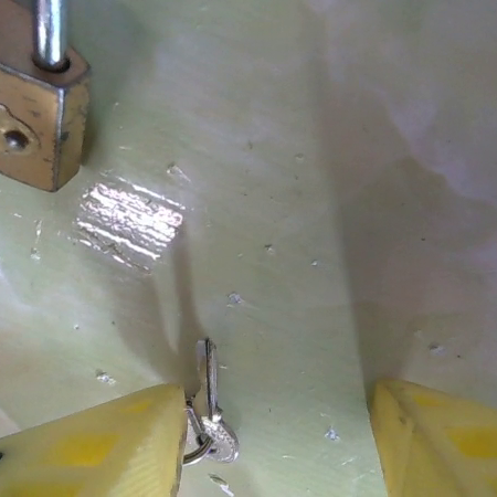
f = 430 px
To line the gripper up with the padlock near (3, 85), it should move 3.9 centimeters to the left and 6.6 centimeters up.
